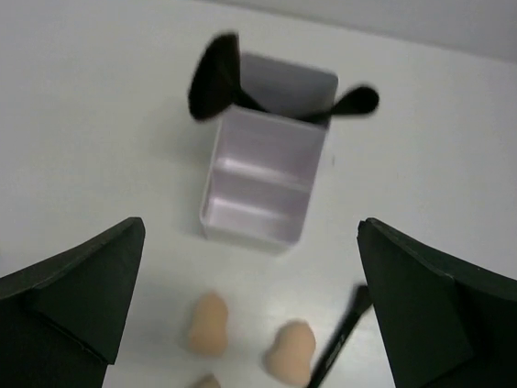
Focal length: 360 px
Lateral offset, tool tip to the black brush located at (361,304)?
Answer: Right: 11.1 centimetres.
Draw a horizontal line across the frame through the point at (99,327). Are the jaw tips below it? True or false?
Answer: False.
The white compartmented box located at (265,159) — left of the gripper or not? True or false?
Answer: False.
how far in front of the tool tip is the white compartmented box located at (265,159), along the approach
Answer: About 18.8 centimetres.
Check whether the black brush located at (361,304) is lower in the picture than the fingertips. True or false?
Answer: True.
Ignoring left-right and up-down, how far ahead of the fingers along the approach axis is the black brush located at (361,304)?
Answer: About 5.7 centimetres.
